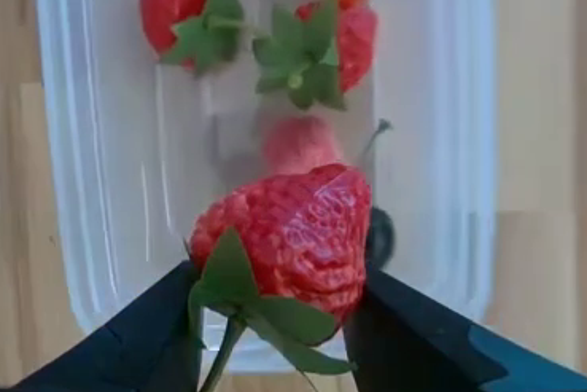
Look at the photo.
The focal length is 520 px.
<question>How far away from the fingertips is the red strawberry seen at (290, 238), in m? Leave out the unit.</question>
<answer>0.03</answer>
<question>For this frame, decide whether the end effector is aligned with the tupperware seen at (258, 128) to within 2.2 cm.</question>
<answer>Yes.</answer>
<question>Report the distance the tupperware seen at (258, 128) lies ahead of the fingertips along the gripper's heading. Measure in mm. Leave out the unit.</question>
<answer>99</answer>
